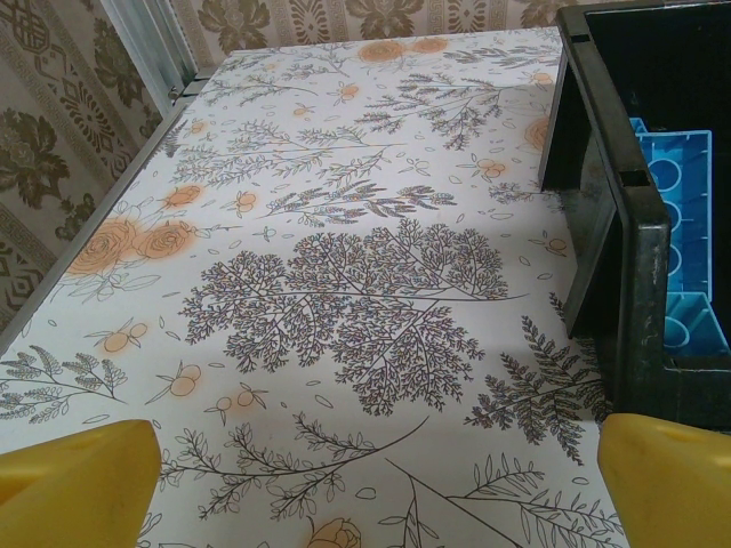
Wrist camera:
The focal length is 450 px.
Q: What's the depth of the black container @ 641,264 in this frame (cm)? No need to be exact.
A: 12 cm
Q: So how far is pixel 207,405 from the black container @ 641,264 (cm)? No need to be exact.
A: 16 cm
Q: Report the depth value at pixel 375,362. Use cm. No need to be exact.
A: 19 cm
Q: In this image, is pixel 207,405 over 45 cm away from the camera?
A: no
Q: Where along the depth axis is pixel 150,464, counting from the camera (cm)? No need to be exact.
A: 9 cm
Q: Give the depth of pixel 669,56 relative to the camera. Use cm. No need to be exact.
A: 20 cm
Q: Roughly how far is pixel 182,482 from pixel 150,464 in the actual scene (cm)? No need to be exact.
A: 9 cm
